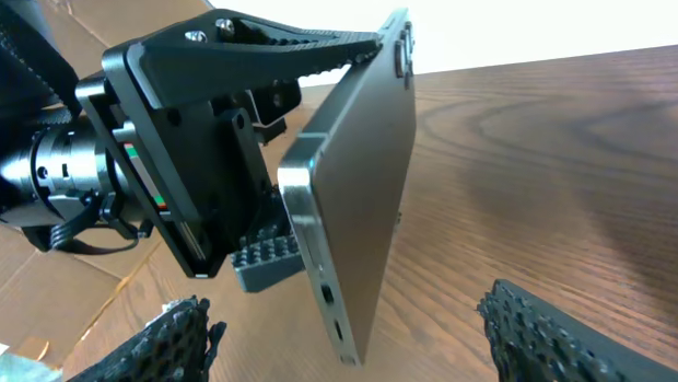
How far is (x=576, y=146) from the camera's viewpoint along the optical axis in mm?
328

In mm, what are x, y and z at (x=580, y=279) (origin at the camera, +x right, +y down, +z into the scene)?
(176, 65, 260)

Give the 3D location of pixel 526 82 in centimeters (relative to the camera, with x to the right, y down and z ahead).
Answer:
(22.0, -12.7, 41.7)

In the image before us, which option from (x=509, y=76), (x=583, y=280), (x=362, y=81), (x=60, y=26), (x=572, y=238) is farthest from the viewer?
(x=60, y=26)

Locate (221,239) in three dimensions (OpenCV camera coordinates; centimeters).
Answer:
(-5.8, 2.4, 17.4)

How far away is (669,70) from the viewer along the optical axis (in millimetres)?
320

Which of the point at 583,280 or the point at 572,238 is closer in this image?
the point at 583,280

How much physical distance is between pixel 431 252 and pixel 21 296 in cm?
82.2

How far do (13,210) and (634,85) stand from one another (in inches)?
18.65

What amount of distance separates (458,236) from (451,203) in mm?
45

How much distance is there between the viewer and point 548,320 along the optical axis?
71 mm

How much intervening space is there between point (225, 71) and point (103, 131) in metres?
0.052

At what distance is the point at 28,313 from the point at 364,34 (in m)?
0.921

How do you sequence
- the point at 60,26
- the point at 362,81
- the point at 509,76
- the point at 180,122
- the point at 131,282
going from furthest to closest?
the point at 131,282 → the point at 60,26 → the point at 509,76 → the point at 180,122 → the point at 362,81

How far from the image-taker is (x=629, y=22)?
0.340 meters

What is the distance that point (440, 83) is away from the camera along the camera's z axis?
0.524 m

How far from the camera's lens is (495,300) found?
0.086 meters

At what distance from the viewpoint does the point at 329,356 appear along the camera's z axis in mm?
348

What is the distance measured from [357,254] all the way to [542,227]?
26.4cm

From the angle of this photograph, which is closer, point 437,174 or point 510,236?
point 510,236

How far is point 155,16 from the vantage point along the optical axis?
76.7 centimetres

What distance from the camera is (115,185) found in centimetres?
14.7

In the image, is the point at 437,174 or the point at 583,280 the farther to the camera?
the point at 437,174
